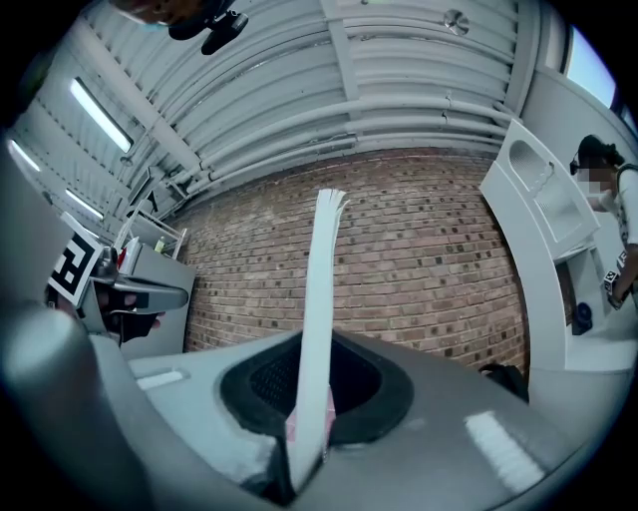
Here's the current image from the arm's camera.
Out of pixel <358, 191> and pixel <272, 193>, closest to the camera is pixel <358, 191>.
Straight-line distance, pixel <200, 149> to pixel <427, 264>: 2.44 m.
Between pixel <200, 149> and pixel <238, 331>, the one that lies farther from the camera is pixel <200, 149>.
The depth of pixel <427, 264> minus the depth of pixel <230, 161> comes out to -0.49 m.
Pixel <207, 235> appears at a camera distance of 1.27 m.
